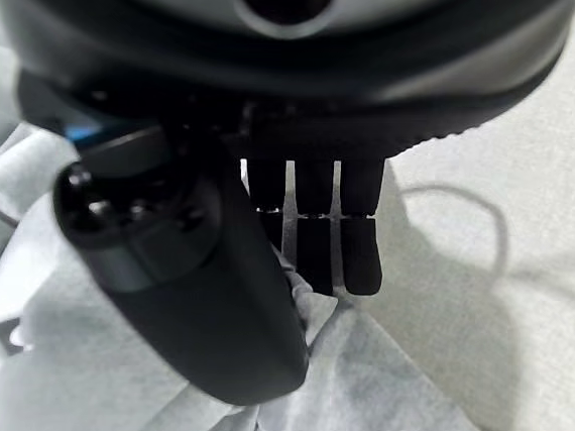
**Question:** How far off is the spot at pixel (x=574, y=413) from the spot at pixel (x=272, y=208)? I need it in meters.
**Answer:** ~0.162 meters

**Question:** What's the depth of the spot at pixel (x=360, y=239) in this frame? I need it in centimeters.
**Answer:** ~13.9 centimeters

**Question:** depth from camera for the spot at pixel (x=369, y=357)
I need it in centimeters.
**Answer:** ~11.4 centimeters

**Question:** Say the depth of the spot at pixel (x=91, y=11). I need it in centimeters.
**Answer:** ~4.5 centimeters

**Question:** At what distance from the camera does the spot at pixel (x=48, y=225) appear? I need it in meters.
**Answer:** ~0.129 meters

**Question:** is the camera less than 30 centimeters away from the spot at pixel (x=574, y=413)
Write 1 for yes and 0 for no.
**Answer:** 1

